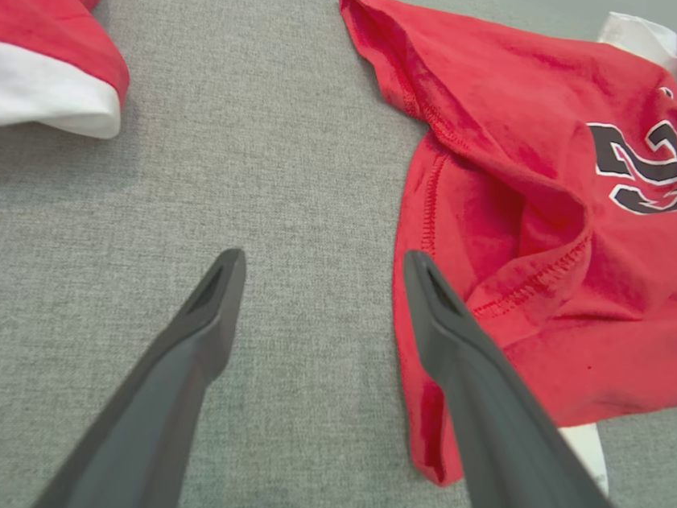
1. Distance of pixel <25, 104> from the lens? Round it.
around 11 cm
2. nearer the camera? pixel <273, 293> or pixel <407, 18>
pixel <273, 293>
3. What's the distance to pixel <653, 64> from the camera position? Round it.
around 28 cm
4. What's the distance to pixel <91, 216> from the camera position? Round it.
around 15 cm
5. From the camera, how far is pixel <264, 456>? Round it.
around 13 cm
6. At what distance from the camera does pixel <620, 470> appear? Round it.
around 17 cm
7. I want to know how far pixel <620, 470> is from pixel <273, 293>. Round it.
around 16 cm
